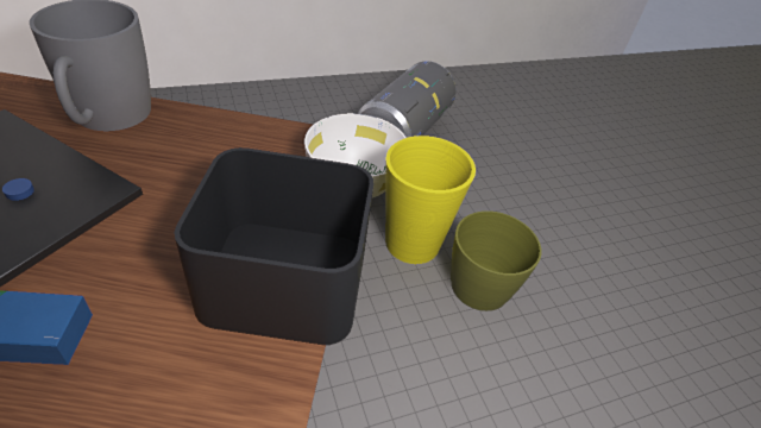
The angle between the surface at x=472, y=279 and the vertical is 7 deg.
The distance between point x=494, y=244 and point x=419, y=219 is 3.2 inches.
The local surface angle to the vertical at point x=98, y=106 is 6 deg.
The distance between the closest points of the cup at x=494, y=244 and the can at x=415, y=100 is 5.1 inches.
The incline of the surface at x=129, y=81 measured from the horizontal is 86 deg.
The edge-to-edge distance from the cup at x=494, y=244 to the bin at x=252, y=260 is 2.7 inches.
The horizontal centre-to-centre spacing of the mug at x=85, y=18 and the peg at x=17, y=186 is 5.8 inches.
